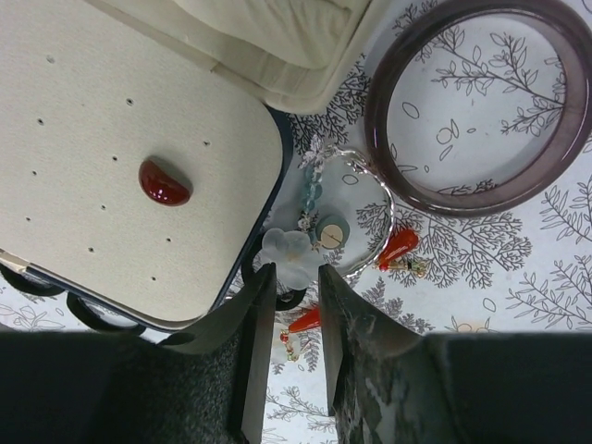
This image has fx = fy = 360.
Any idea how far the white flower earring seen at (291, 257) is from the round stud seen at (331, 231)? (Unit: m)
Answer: roughly 0.020 meters
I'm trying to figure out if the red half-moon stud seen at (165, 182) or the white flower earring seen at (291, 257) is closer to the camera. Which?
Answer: the red half-moon stud
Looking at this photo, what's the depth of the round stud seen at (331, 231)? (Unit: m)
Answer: roughly 0.155 meters
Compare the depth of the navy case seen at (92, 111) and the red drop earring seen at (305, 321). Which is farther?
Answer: the red drop earring
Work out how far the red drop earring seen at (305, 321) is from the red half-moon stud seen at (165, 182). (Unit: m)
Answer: roughly 0.097 meters
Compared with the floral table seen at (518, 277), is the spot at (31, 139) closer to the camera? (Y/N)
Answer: Y
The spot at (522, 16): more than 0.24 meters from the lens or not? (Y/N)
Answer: N
